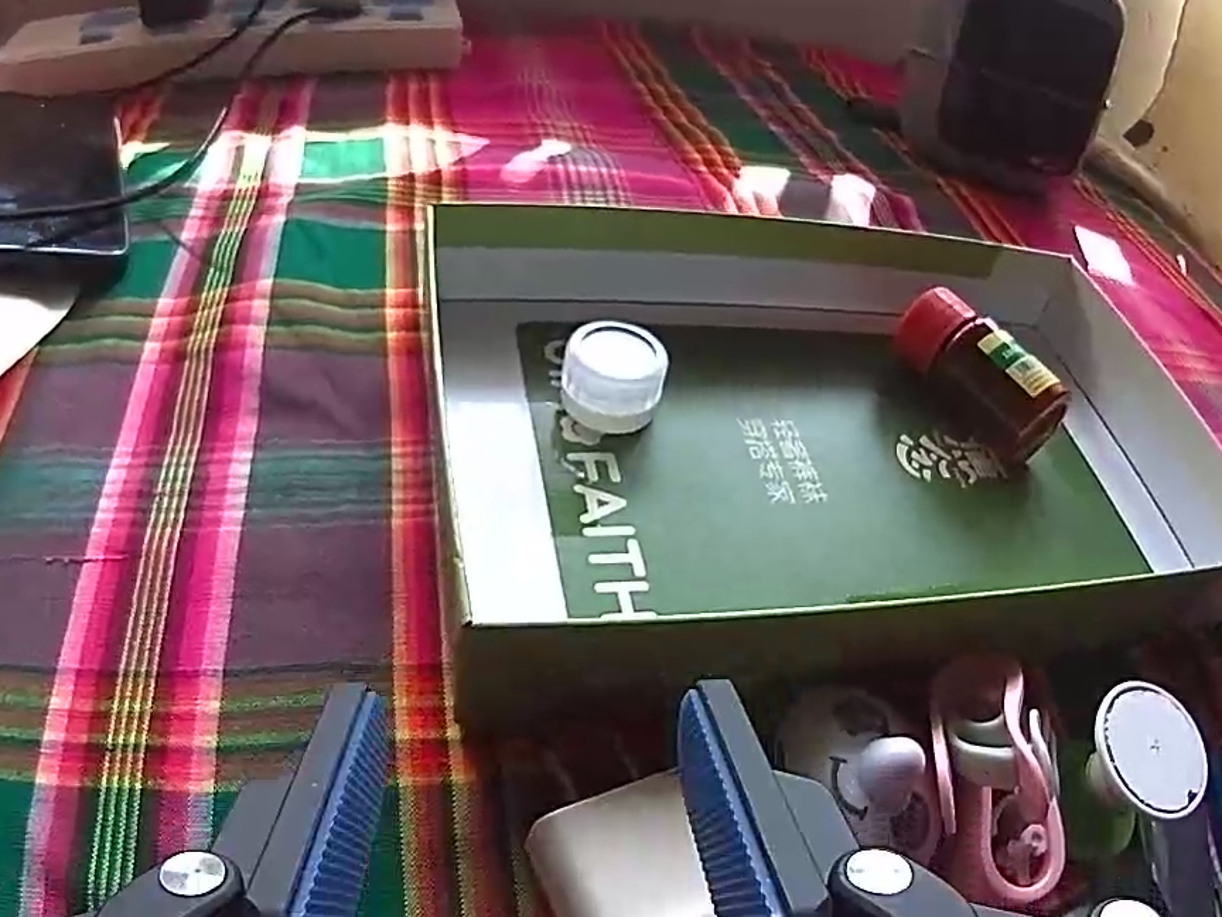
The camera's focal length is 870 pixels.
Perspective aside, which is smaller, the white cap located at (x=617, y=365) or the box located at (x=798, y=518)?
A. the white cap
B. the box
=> A.
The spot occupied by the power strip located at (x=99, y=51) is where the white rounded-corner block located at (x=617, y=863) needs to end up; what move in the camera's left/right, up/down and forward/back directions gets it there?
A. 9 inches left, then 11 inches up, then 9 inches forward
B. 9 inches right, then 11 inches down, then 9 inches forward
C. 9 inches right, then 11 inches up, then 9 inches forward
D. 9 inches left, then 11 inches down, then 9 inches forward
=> A.
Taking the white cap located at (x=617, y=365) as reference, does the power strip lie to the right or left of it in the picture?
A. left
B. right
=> A.
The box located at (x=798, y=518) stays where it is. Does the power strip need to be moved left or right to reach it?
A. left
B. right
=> B.
